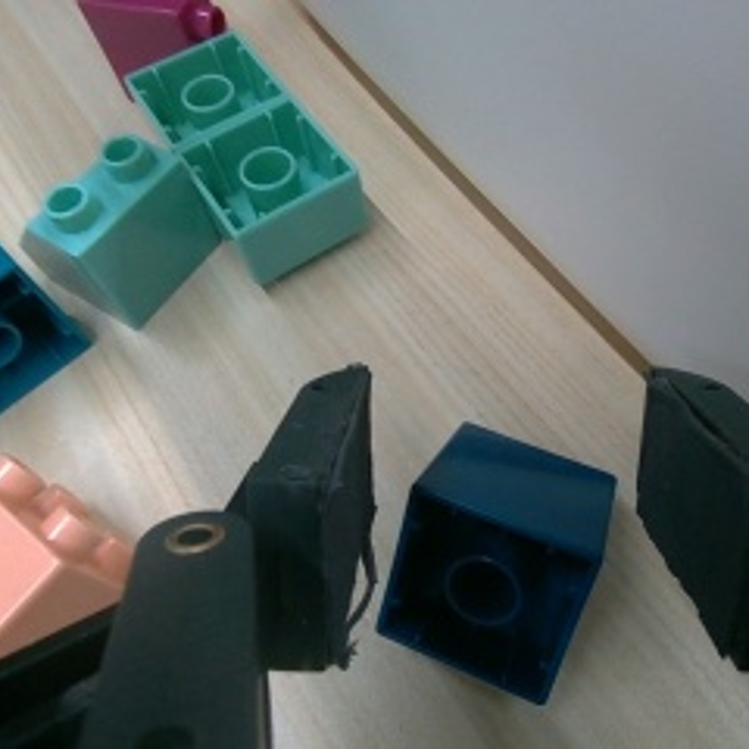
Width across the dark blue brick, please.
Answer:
My estimate is 0.031 m.
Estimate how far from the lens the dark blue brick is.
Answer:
About 0.114 m.
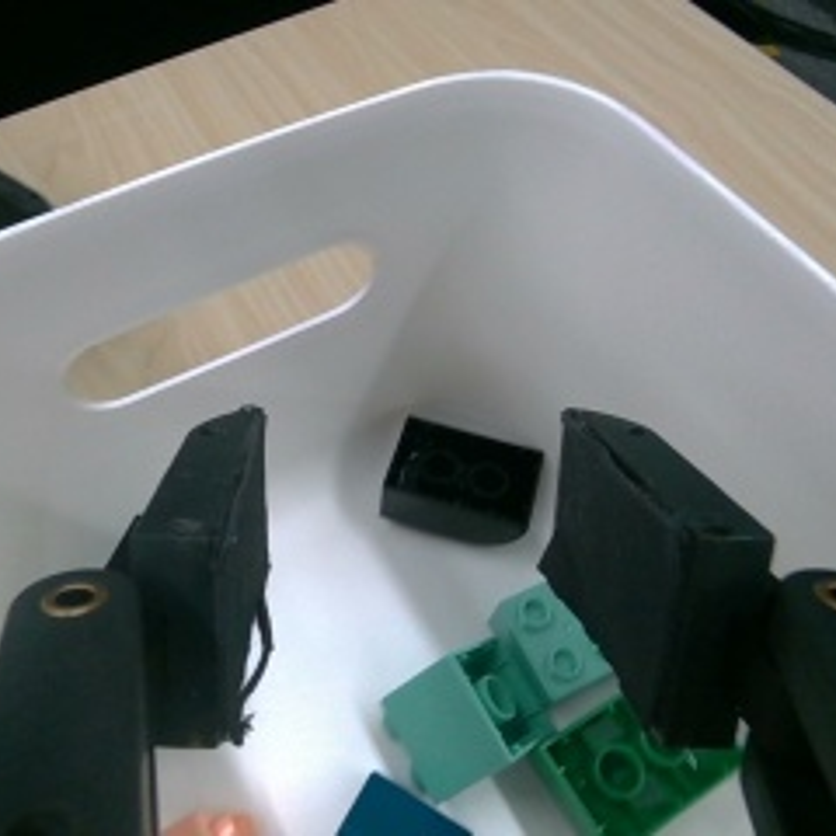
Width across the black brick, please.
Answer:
My estimate is 0.046 m.
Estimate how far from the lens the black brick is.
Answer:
About 0.246 m.
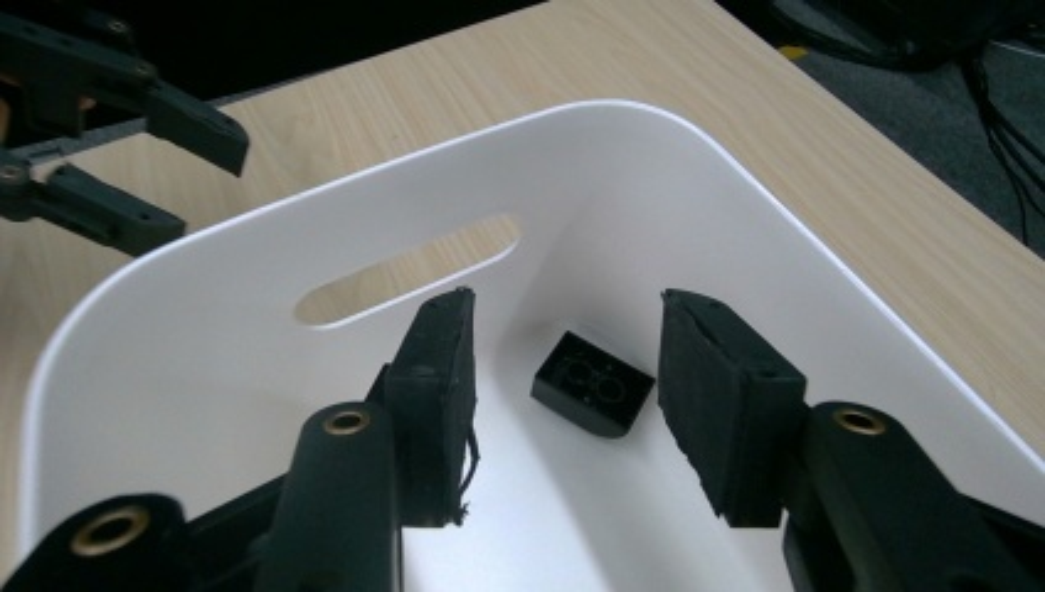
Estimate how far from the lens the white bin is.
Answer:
About 0.143 m.
